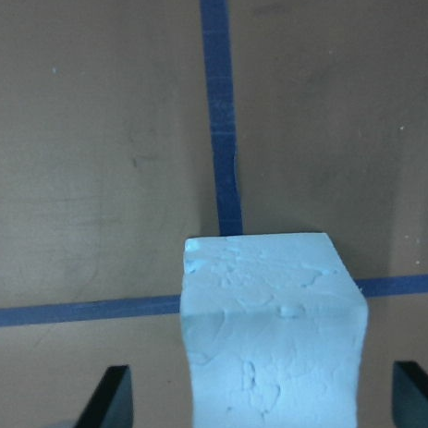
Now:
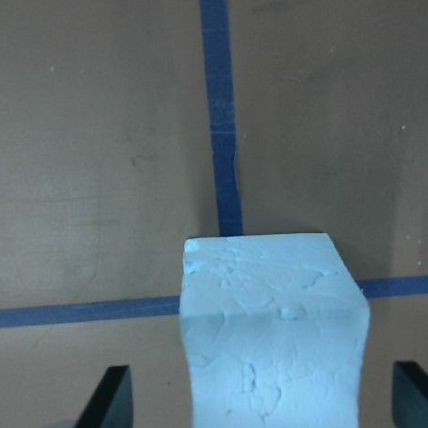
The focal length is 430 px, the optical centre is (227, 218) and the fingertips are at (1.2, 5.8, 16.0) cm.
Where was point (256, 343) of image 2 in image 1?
[256, 341]
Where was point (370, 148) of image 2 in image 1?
[368, 148]
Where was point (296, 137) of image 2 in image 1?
[293, 139]
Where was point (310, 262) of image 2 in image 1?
[309, 261]
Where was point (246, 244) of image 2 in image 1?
[246, 243]
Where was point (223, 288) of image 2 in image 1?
[223, 287]
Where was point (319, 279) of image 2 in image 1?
[318, 278]
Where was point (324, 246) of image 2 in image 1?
[324, 245]
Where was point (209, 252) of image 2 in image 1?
[209, 252]
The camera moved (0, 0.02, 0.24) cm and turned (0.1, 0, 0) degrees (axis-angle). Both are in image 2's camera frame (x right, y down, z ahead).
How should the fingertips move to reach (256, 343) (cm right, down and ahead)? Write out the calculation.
Match in image 1: (256, 341)
Lens distortion: small
Without the rotation = (256, 341) rotated by (-0.1, 0, 0) degrees = (256, 342)
Parallax in y = 342 − 343 = -1 px, too small to triangulate
Depth ≈ 13.3 cm
Right of the camera = (x − centre x) × depth / focal length = (256 − 227) × 13.3 / 430 = 0.9 cm
Down from the camera = (y − centre y) × depth / focal length = (343 − 218) × 13.3 / 430 = 3.9 cm
From the fingertips = (right, down, depth) − fingertips = (0.9, 3.9, 13.3) − (1.2, 5.8, 16.0) = (-0.3, -1.9, -2.7) cm
Between the fingers? no
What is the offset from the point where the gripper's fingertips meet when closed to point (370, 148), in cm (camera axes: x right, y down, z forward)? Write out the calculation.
Match in image 1: (368, 148)
Lens distortion: small
Without the rotation = (368, 148) rotated by (-0.1, 0, 0) degrees = (368, 149)
Parallax in x = 368 − 370 = -2 px, too small to triangulate
Depth ≈ 16.8 cm
Right of the camera = (x − centre x) × depth / focal length = (370 − 227) × 16.8 / 430 = 5.6 cm
Down from the camera = (y − centre y) × depth / focal length = (148 − 218) × 16.8 / 430 = -2.7 cm
From the fingertips = (right, down, depth) − fingertips = (5.6, -2.7, 16.8) − (1.2, 5.8, 16.0) = (4.4, -8.5, 0.8) cm
Between the fingers? no
